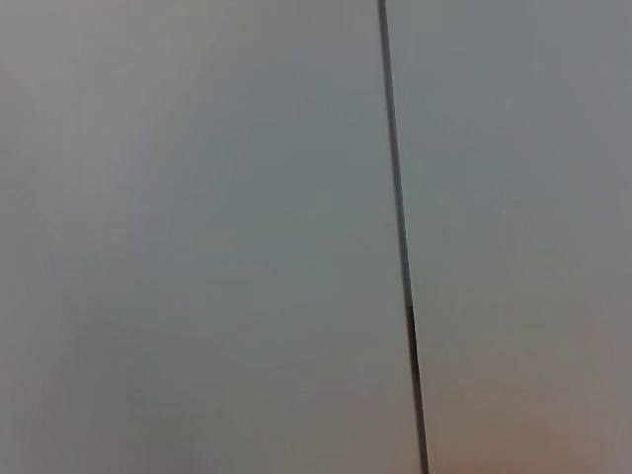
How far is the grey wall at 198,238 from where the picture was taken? 42.8 cm
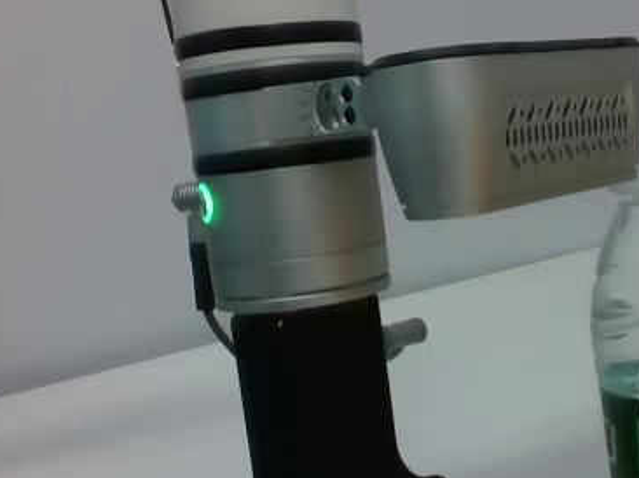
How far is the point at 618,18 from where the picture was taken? 84.6 cm
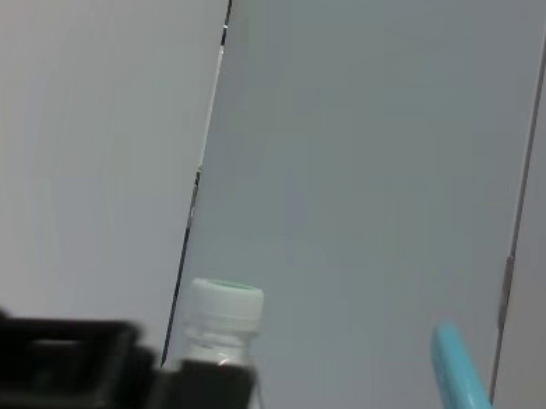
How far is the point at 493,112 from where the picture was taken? 59.1 cm
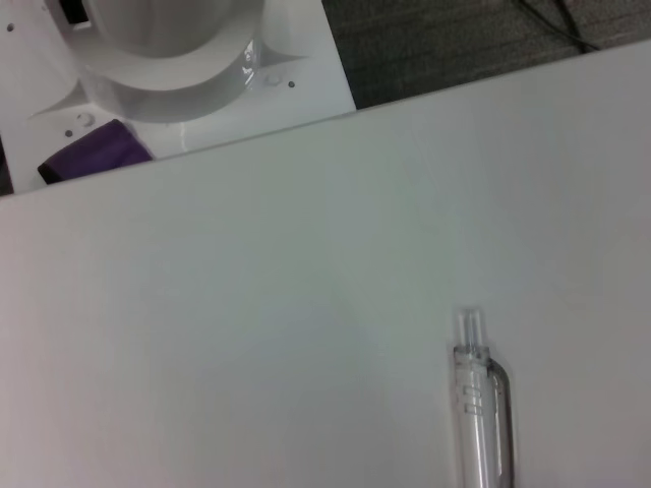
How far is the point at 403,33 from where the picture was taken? 103.1 cm
